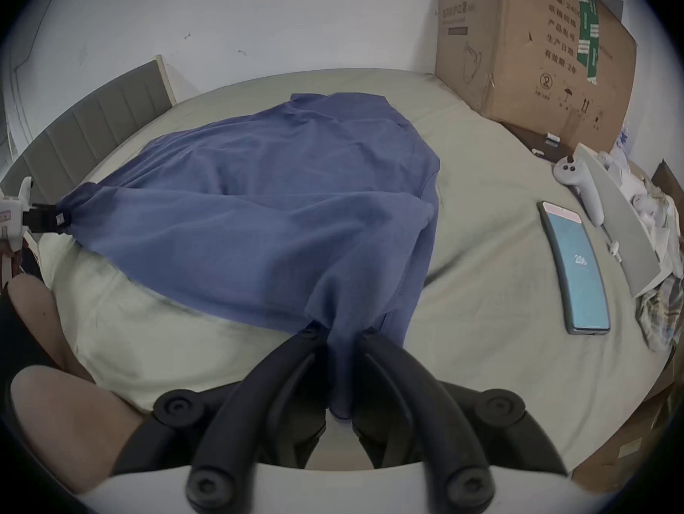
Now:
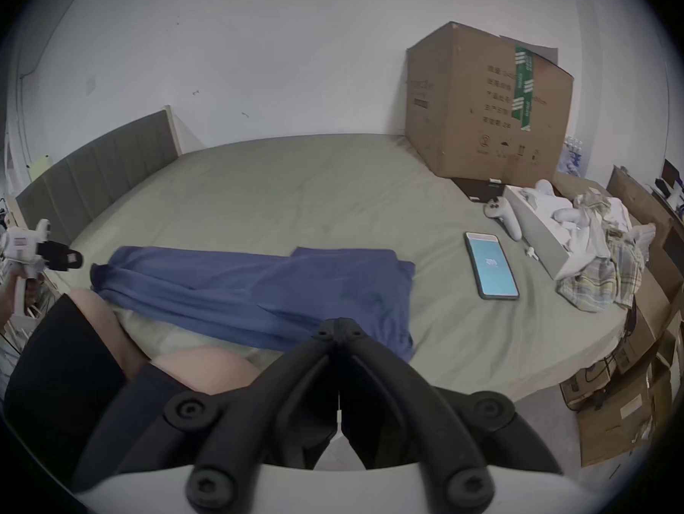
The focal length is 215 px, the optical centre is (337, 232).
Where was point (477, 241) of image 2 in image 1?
[558, 218]
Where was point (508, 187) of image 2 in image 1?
[581, 147]
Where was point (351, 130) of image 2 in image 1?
[369, 65]
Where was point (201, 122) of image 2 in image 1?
[195, 67]
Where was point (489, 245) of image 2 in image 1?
[573, 228]
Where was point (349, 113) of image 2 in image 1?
[366, 45]
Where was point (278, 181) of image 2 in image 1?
[259, 113]
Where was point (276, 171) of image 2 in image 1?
[262, 103]
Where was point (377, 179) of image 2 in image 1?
[399, 108]
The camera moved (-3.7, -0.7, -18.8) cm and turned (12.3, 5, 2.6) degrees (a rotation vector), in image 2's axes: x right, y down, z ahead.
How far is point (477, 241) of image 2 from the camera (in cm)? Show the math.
Match in image 1: (558, 218)
Lens distortion: too large to triangulate
Depth by eye ~ 36.9 cm
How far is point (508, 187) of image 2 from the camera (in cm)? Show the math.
Match in image 1: (581, 147)
Lens distortion: too large to triangulate
Depth by eye ~ 44.3 cm
